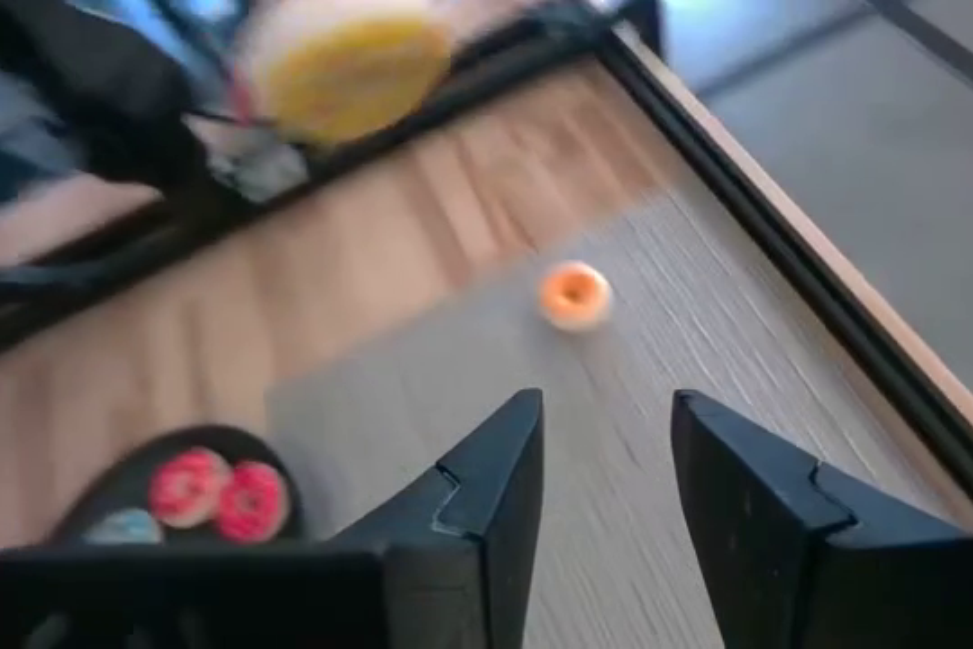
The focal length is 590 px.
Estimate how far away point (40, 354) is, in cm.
49.0
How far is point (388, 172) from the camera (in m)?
0.513
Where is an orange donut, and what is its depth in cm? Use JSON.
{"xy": [575, 296], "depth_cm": 40.8}
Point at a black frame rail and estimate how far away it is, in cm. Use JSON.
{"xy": [559, 33], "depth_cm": 52.9}
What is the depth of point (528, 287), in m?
0.433
